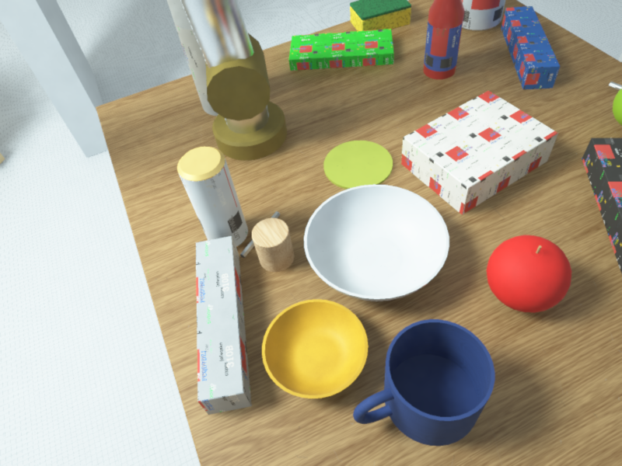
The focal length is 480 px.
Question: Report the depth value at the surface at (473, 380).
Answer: 471 millimetres

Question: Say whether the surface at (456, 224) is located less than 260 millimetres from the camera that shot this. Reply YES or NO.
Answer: NO

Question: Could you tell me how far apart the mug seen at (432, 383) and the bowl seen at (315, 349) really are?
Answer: 125 millimetres

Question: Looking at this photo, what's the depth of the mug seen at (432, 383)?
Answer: 482 millimetres

